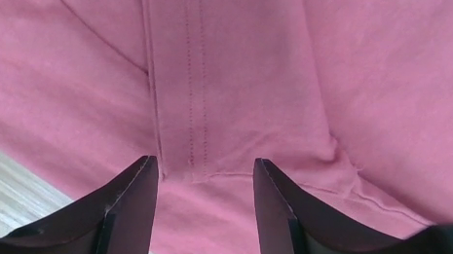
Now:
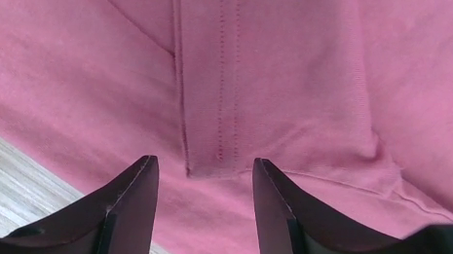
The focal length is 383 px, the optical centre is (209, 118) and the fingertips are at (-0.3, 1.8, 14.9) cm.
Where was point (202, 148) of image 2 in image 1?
[175, 155]
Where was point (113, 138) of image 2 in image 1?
[97, 148]
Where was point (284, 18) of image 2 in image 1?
[243, 38]
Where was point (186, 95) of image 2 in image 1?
[159, 108]
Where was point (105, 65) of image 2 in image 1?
[88, 83]
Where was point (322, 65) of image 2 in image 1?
[280, 78]
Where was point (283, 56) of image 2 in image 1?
[244, 72]
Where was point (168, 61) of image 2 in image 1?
[142, 79]
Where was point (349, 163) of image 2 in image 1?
[309, 166]
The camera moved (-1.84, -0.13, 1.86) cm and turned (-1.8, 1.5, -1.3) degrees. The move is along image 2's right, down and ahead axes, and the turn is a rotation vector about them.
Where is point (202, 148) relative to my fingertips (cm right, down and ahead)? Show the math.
In image 1: (175, 155)
Lens distortion: small
Corrected for the turn = (175, 155) rotated by (1.8, -1.5, 1.3) degrees = (164, 142)
Parallax in x = 164 - 202 = -38 px
Pixels from centre = 164 - 209 = -45 px
Depth = (focal length · move right - pixels from centre · move ahead) / parallax = (383 · (-1.84) - (-45) · 1.86) / (-38) = (-704.72 - (-83.7)) / (-38) = -621.02 / (-38) = 16.3 cm
Right of the camera = (x - centre x) · depth / focal length = (202 - 209) · 16.3 / 383 = -0.3 cm
Down from the camera = (y - centre y) · depth / focal length = (148 - 118) · 16.3 / 383 = 1.3 cm
From the fingertips = (right, down, depth) - fingertips = (-0.3, 1.3, 16.3) - (-0.3, 1.8, 14.9) = (0.0, -0.5, 1.4) cm
Between the fingers? maybe
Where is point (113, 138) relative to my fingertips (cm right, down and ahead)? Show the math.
In image 1: (97, 148)
Lens distortion: small
Corrected for the turn = (97, 148) rotated by (1.8, -1.5, 1.3) degrees = (86, 133)
Parallax in x = 86 - 113 = -27 px
Pixels from centre = 86 - 209 = -123 px
Depth = (focal length · move right - pixels from centre · move ahead) / parallax = (383 · (-1.84) - (-123) · 1.86) / (-27) = (-704.72 - (-228.78)) / (-27) = -475.94 / (-27) = 17.6 cm
Right of the camera = (x - centre x) · depth / focal length = (113 - 209) · 17.6 / 383 = -4.4 cm
Down from the camera = (y - centre y) · depth / focal length = (138 - 118) · 17.6 / 383 = 0.9 cm
From the fingertips = (right, down, depth) - fingertips = (-4.4, 0.9, 17.6) - (-0.3, 1.8, 14.9) = (-4.1, -0.9, 2.7) cm
Between the fingers? no
